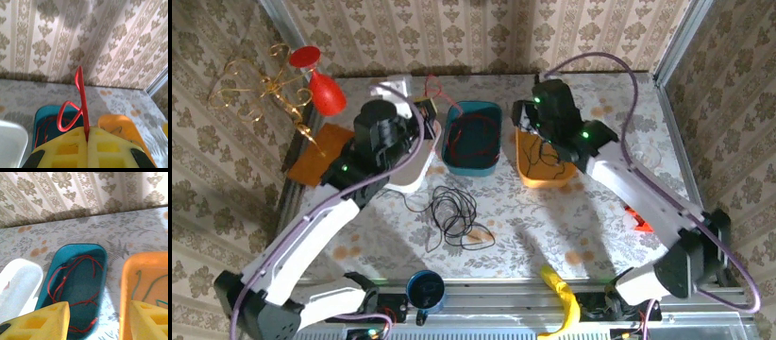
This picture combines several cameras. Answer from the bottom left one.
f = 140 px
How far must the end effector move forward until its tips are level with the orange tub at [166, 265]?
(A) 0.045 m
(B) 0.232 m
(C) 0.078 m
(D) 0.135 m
B
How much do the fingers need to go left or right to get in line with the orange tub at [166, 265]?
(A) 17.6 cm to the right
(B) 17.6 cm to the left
A
